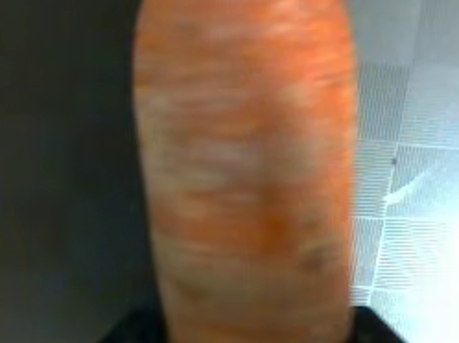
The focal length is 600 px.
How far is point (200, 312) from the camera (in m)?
0.077
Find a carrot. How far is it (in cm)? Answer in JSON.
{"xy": [246, 98], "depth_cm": 6.8}
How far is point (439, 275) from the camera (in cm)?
9.9
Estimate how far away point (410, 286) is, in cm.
9.9
